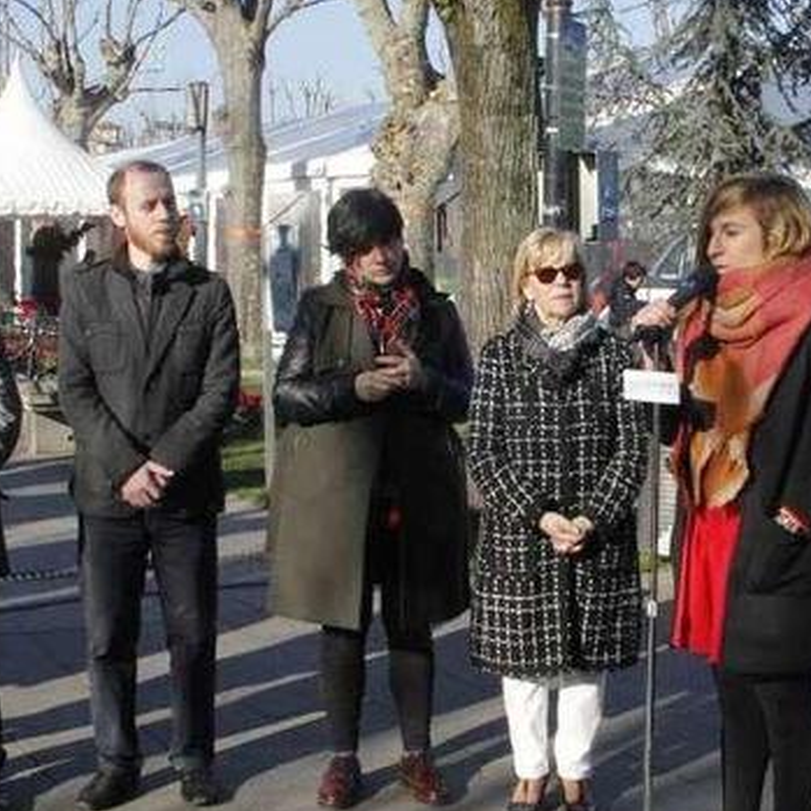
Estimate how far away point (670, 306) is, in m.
4.41
